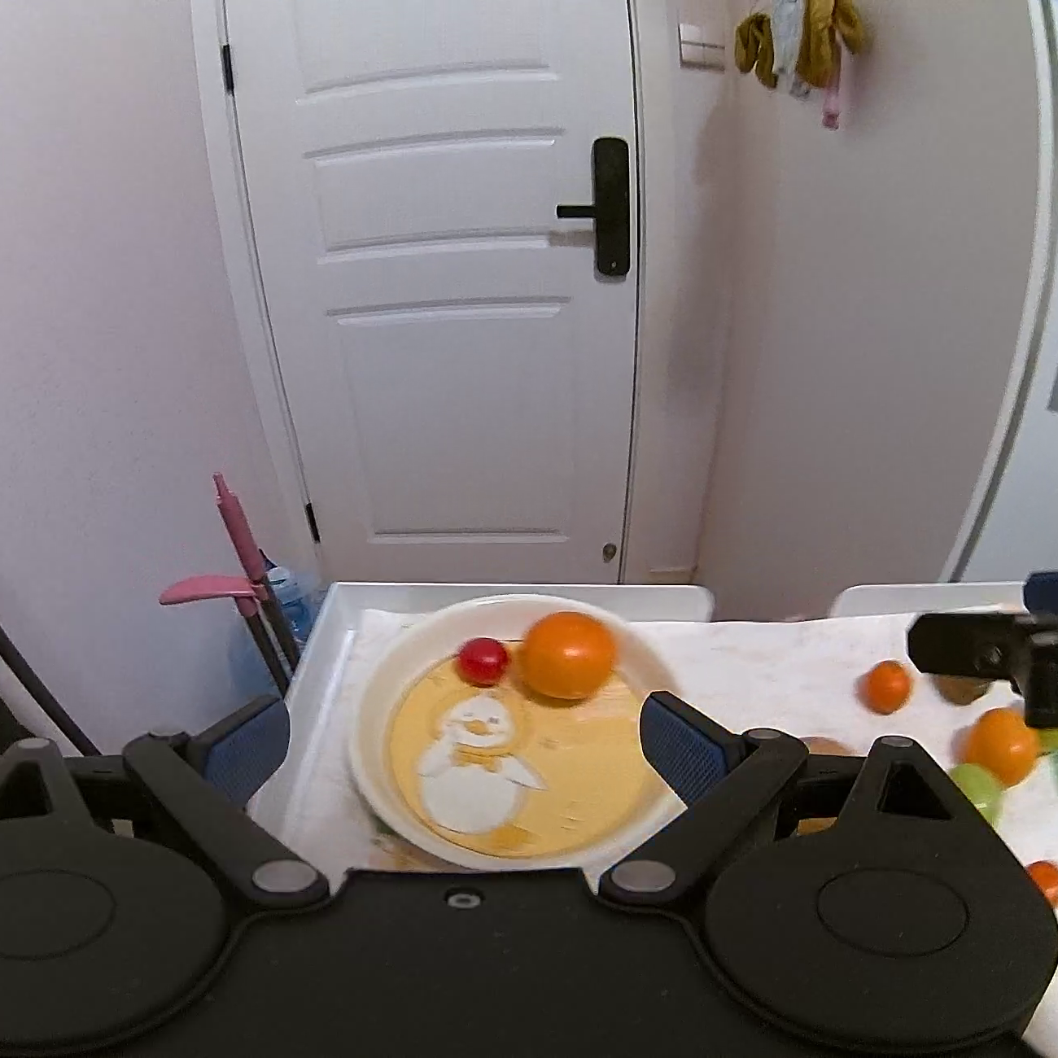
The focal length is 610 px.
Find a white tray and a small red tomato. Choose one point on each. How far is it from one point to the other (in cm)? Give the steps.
White tray: at (321, 644), depth ≈ 38.8 cm
Small red tomato: at (482, 662), depth ≈ 37.6 cm
Offset in the image plane ≈ 10.5 cm
Depth offset = 38.8 - 37.6 = 1.2 cm
Distance = sqrt(offset in the image plane^2 + depth offset^2) = sqrt(10.5^2 + 1.2^2) = 10.6 cm
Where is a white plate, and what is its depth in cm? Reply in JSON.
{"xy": [369, 717], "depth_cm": 34.9}
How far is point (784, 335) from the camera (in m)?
0.812
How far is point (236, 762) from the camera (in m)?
0.112
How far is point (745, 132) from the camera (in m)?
0.785
